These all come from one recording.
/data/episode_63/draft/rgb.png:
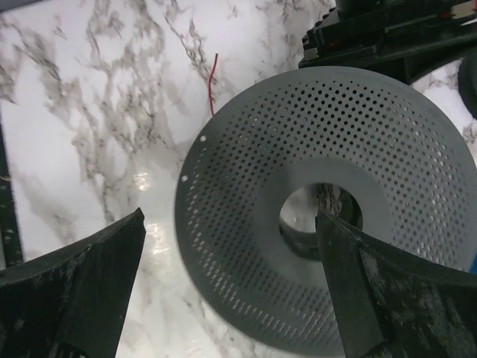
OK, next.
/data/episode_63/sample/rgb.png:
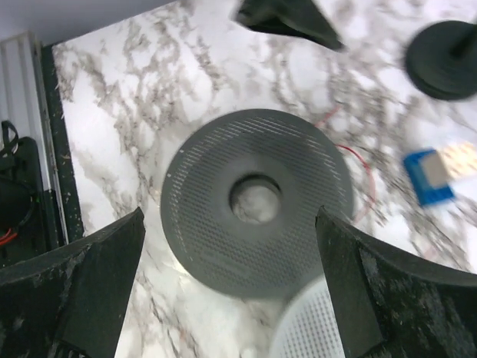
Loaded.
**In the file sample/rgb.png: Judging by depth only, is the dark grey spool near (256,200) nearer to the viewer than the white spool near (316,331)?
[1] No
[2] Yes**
1

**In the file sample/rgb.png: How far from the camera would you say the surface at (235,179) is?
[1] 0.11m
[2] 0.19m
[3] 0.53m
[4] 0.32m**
4

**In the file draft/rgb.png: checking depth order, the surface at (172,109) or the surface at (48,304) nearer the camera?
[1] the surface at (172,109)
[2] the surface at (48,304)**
2

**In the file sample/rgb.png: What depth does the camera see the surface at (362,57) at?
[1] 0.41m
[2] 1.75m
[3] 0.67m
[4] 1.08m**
1

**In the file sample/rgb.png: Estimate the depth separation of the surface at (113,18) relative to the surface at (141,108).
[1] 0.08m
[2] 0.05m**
1

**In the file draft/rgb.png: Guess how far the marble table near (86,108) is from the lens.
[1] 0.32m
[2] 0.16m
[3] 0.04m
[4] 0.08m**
1

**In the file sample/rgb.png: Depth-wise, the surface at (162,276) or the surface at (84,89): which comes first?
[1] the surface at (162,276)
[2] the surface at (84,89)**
1

